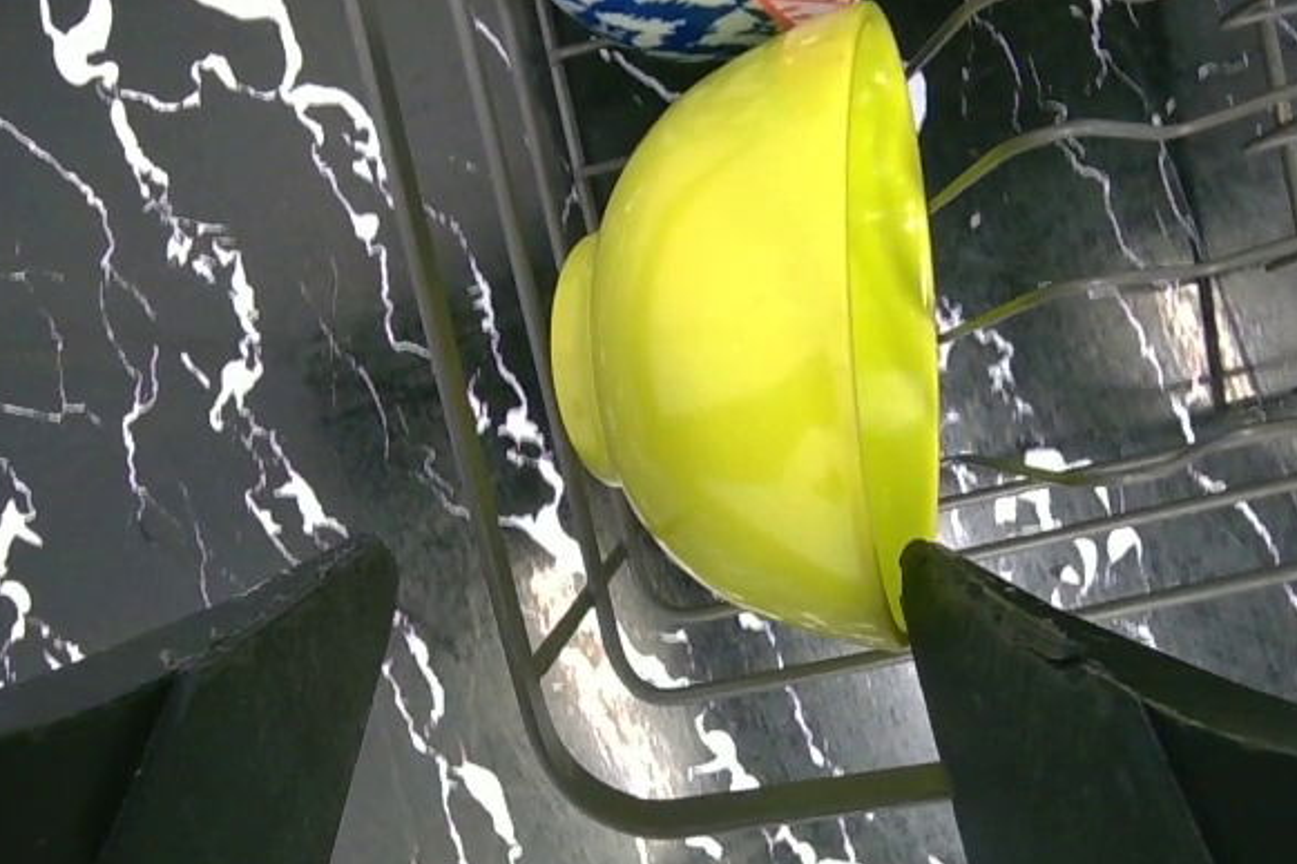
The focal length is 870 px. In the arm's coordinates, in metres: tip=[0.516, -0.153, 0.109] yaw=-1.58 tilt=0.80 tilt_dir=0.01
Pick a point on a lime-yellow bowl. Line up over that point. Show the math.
Lime-yellow bowl: pixel (748, 331)
Spot straight below the gripper: (659, 498)
Offset right in the picture ≈ 0.014 m
Offset up in the picture ≈ 0.037 m
Picture right, in the arm's axes = (cos(yaw), sin(yaw)) = (cos(-1.58), sin(-1.58)) = (-0.009, -1.000)
Picture up, in the arm's axes = (-sin(yaw), cos(yaw)) = (1.000, -0.009)
Move = offset right * picture right + offset up * picture up = 0.014 * (-0.009, -1.000) + 0.037 * (1.000, -0.009) = (0.037, -0.014) m
New position = tip + move = (0.516, -0.153) + (0.037, -0.014) = (0.553, -0.167) m
Length of the move = sqrt(0.037^2 + (-0.014)^2) = 0.040 m
Lined up already (within 0.02 m)? 0.040 >= 0.02, so no
